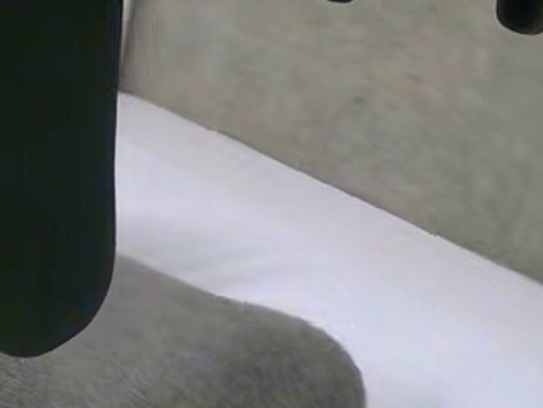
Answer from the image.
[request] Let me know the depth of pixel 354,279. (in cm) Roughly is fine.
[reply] 53
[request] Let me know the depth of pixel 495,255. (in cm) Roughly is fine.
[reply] 65
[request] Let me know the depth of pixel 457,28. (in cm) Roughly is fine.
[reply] 65
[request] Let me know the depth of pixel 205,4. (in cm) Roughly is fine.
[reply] 85
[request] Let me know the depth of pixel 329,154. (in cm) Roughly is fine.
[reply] 76
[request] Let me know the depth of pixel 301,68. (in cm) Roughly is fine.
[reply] 77
